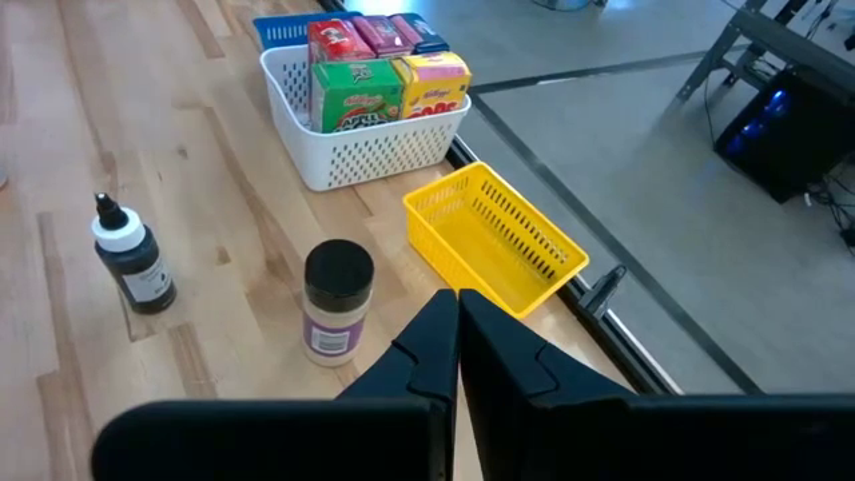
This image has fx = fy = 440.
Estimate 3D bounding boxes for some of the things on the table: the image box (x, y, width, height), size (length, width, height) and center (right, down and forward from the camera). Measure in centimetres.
- spice jar with black lid: [303, 239, 71, 127], [4.4, 4.2, 10.9], [-6.7, 5.3, 31.8] cm
- black glue bottle: [91, 192, 85, 122], [3.4, 2.9, 10.4], [-20.5, 2.1, 30.7] cm

